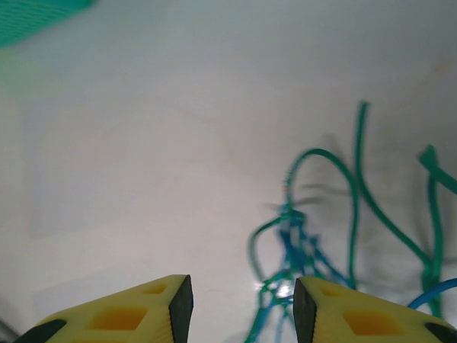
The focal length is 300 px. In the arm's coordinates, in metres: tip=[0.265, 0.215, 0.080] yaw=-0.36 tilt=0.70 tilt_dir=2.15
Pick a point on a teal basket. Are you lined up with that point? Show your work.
Teal basket: at (20, 18)
Spot straight below the gripper: (319, 241)
Error right in the image ≈ -0.235 m
Error up in the image ≈ 0.153 m
Image right, in the arm's axes = (cos(yaw), sin(yaw)) = (cos(-0.36), sin(-0.36)) = (0.936, -0.352)
Image up, in the arm's axes = (-sin(yaw), cos(yaw)) = (0.352, 0.936)
Move = error right × image right + error up × image up = -0.235 × (0.936, -0.352) + 0.153 × (0.352, 0.936) = (-0.166, 0.226) m
Target = tip + move = (0.265, 0.215) + (-0.166, 0.226) = (0.099, 0.441) m
Length of the move = √((-0.166)² + 0.226²) = 0.280 m
Lined up (within 0.02 m)? 0.280 ≥ 0.02, so no
